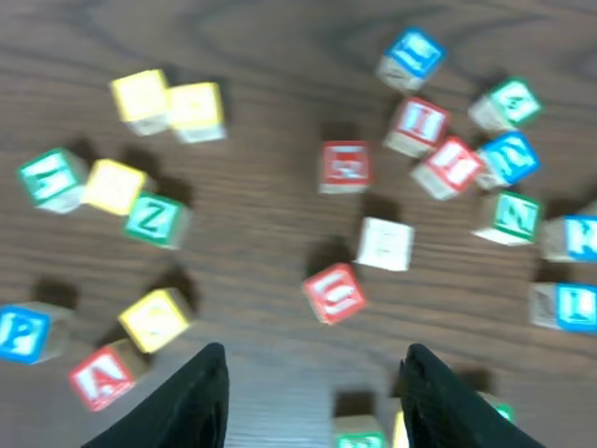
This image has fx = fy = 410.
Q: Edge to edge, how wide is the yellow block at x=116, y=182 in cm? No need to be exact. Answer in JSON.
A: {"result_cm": 3}
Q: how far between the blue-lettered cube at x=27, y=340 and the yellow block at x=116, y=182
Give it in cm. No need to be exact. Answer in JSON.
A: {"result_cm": 11}
